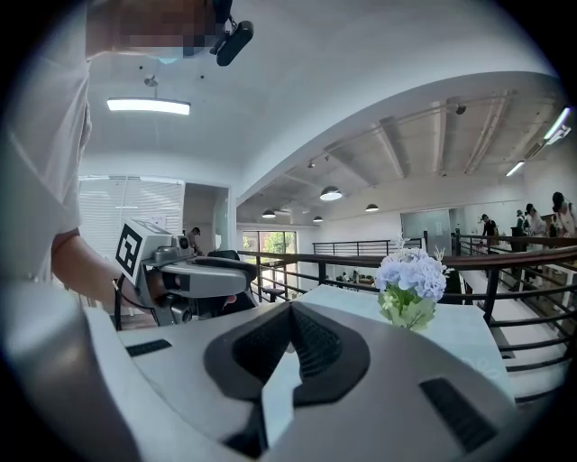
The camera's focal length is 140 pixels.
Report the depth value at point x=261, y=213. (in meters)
About 5.572 meters
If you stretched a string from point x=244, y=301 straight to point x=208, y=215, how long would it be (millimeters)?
About 3968 millimeters
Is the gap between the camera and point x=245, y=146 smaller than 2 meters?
No
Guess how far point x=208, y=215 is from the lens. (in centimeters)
About 418.6 centimeters
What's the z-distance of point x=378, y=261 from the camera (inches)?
About 33.3 inches
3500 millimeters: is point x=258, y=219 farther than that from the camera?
Yes
